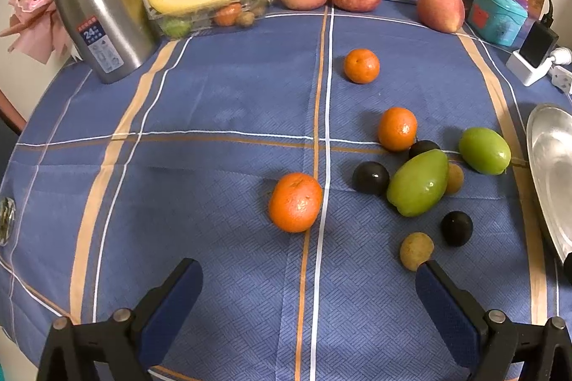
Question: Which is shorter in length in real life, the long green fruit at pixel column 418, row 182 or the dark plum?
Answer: The dark plum.

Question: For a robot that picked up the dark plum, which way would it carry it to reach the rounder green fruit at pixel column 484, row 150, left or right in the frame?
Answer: Right.

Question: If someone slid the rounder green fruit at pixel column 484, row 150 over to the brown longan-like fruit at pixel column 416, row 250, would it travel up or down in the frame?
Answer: Down.

